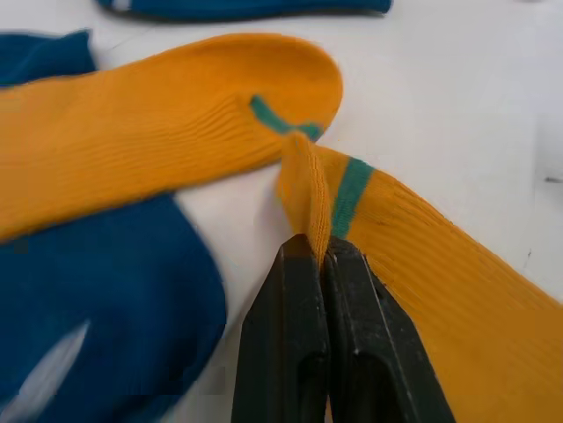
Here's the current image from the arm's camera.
Prompt: If I drew a straight line from the spot at pixel (86, 331) to the spot at pixel (135, 402), how long would it be, in centimetres?
Response: 2.2

Prompt: Estimate the extra distance from the camera to the spot at pixel (244, 134) compared with the spot at pixel (46, 170). Give it in centimetres.
Response: 2.5

Prompt: what depth is the spot at pixel (522, 347) at
Give it in centimetres.
Response: 9.8

Prompt: As seen in the photo, which lies farther from the camera: the spot at pixel (355, 300) or the spot at pixel (136, 142)?
Response: spot at pixel (136, 142)

